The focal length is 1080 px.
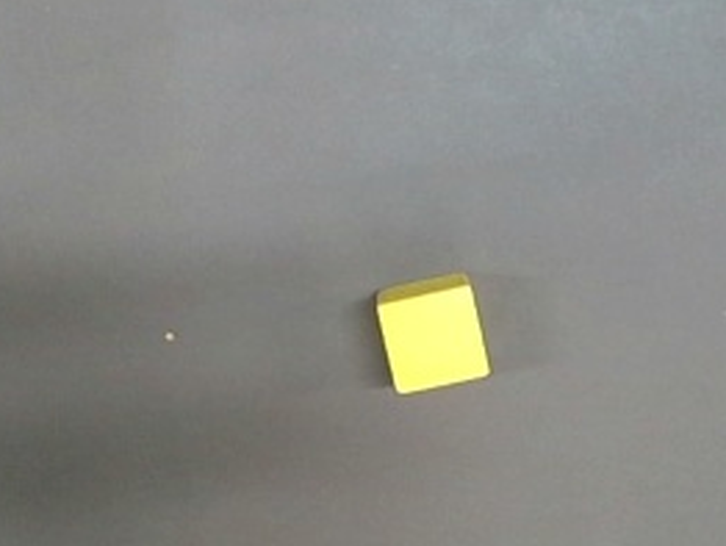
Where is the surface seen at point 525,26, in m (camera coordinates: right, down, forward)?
(0.087, -0.132, 0.573)

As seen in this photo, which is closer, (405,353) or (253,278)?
(405,353)

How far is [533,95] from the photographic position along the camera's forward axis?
57.8cm

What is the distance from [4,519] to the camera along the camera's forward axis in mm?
628

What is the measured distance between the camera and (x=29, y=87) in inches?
23.20

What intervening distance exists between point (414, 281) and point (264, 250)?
0.278ft

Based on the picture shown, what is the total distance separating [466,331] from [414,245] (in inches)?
2.65

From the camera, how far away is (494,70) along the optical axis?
1.893 feet

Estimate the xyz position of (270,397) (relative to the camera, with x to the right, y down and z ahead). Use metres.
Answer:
(-0.053, 0.071, 0.610)

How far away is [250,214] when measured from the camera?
0.595m

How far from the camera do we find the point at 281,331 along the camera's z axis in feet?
1.982

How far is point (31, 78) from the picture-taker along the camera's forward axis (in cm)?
58.9

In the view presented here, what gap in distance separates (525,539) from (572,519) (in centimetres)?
2.9

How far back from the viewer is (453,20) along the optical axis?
57.4 centimetres

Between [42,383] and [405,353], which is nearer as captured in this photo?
[405,353]

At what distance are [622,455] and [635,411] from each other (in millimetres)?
27

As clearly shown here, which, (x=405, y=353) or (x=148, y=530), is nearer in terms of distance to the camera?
(x=405, y=353)

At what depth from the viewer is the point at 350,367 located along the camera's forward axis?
0.605 metres

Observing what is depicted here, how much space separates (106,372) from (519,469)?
0.791 feet

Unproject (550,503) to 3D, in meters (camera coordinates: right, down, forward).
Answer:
(0.107, 0.131, 0.612)

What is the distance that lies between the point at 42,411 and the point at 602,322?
12.66 inches
